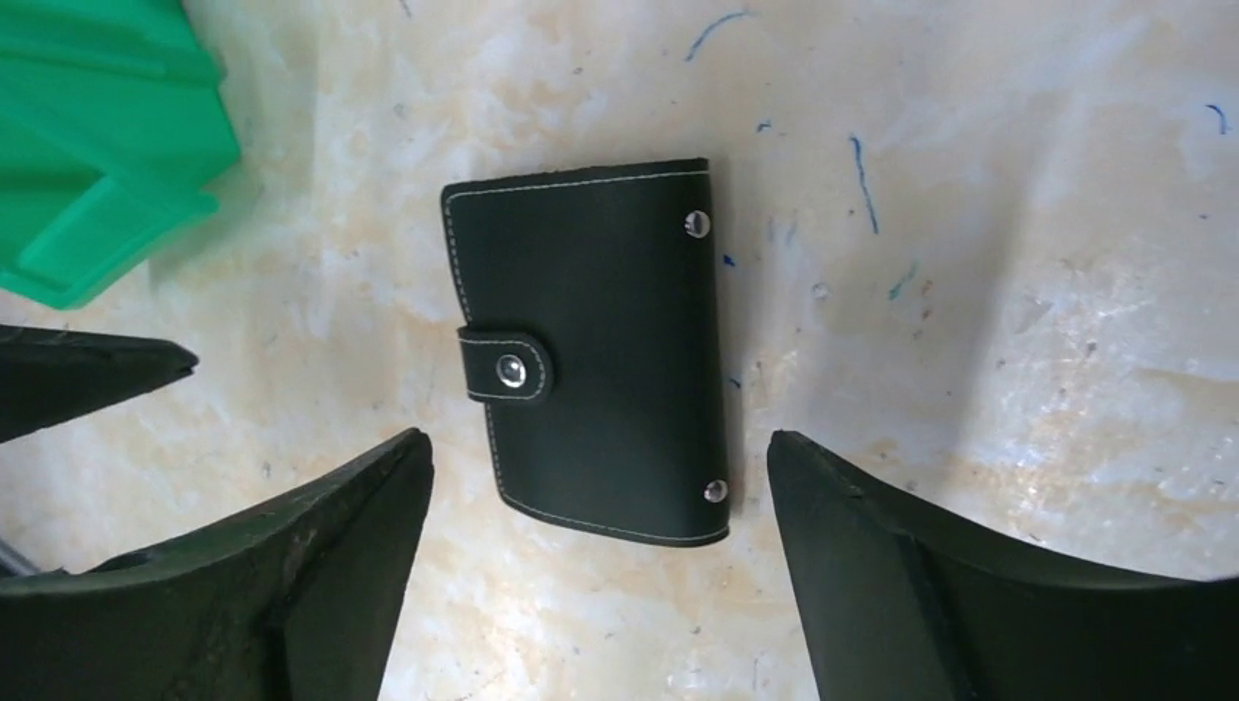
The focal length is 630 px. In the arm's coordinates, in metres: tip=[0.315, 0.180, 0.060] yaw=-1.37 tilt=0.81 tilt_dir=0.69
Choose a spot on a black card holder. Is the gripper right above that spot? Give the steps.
Black card holder: pixel (579, 244)
Spot straight below the gripper: (645, 416)
Error right in the picture ≈ -0.017 m
Error up in the picture ≈ 0.045 m
Picture right, in the arm's axes = (cos(yaw), sin(yaw)) = (cos(-1.37), sin(-1.37)) = (0.199, -0.980)
Picture up, in the arm's axes = (-sin(yaw), cos(yaw)) = (0.980, 0.199)
Move = error right · picture right + error up · picture up = -0.017 · (0.199, -0.980) + 0.045 · (0.980, 0.199) = (0.041, 0.026) m
Target = tip + move = (0.315, 0.180) + (0.041, 0.026) = (0.356, 0.206) m
Distance to move = √(0.041² + 0.026²) = 0.049 m
Lined up (within 0.02 m)? 0.049 ≥ 0.02, so no
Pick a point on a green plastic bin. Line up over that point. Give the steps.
Green plastic bin: pixel (117, 139)
Spot straight below the gripper: (645, 416)
Error right in the picture ≈ -0.174 m
Error up in the picture ≈ 0.078 m
Picture right, in the arm's axes = (cos(yaw), sin(yaw)) = (cos(-1.37), sin(-1.37)) = (0.199, -0.980)
Picture up, in the arm's axes = (-sin(yaw), cos(yaw)) = (0.980, 0.199)
Move = error right · picture right + error up · picture up = -0.174 · (0.199, -0.980) + 0.078 · (0.980, 0.199) = (0.042, 0.186) m
Target = tip + move = (0.315, 0.180) + (0.042, 0.186) = (0.357, 0.366) m
Distance to move = √(0.042² + 0.186²) = 0.191 m
Lined up before moving (within 0.02 m)? 0.191 ≥ 0.02, so no
